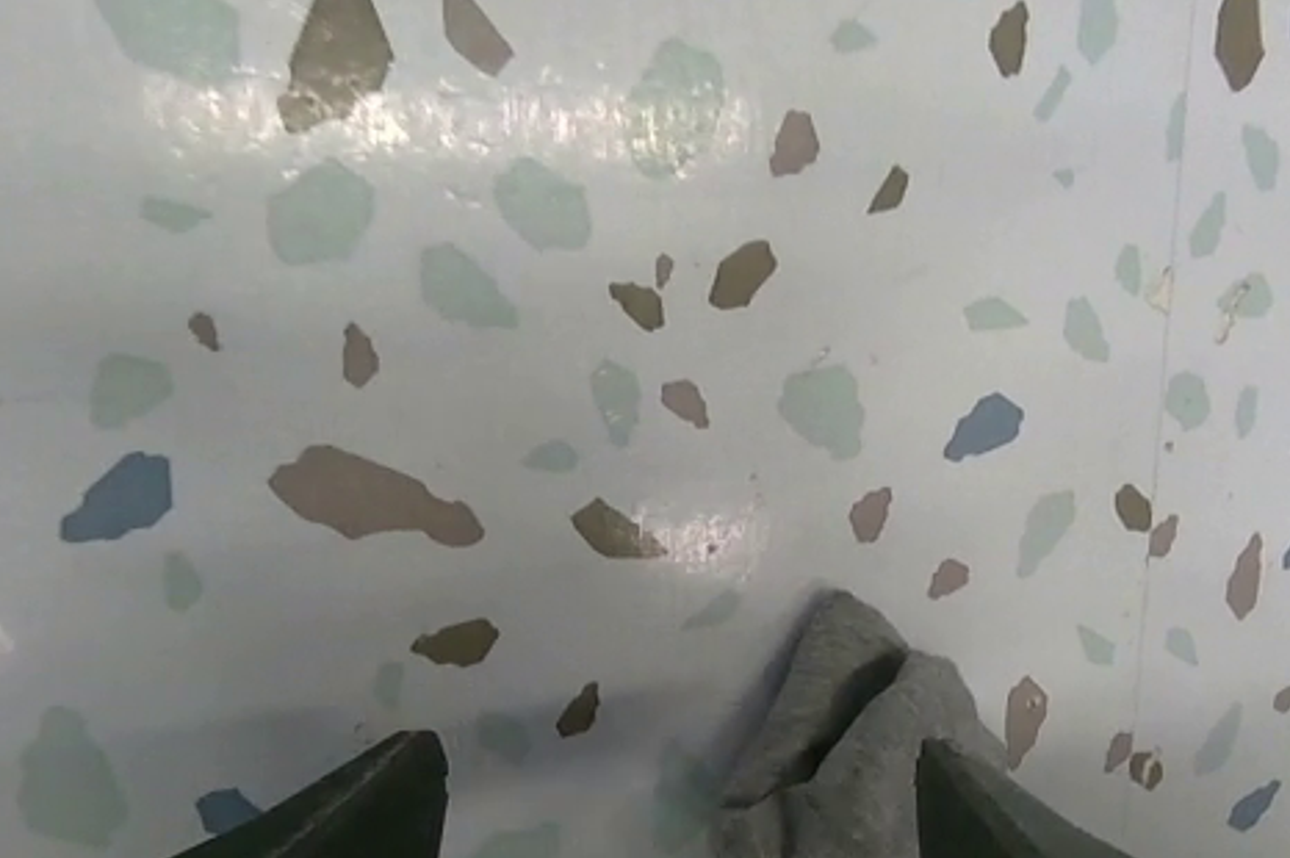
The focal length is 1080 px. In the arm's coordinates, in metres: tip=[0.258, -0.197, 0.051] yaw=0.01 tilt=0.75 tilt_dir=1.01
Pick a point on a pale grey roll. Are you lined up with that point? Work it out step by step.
Pale grey roll: at (815, 828)
Spot straight below the gripper: (582, 678)
Offset right in the image ~ 0.033 m
Offset up in the image ~ -0.024 m
Image right, in the arm's axes = (cos(yaw), sin(yaw)) = (cos(0.01), sin(0.01)) = (1.000, 0.010)
Image up, in the arm's axes = (-sin(yaw), cos(yaw)) = (-0.010, 1.000)
Move = offset right * image right + offset up * image up = 0.033 * (1.000, 0.010) + (-0.024) * (-0.010, 1.000) = (0.033, -0.024) m
Goal = tip + move = (0.258, -0.197) + (0.033, -0.024) = (0.291, -0.221) m
Distance to move = sqrt(0.033**2 + (-0.024)**2) = 0.041 m
Lined up (within 0.02 m)? 0.041 >= 0.02, so no
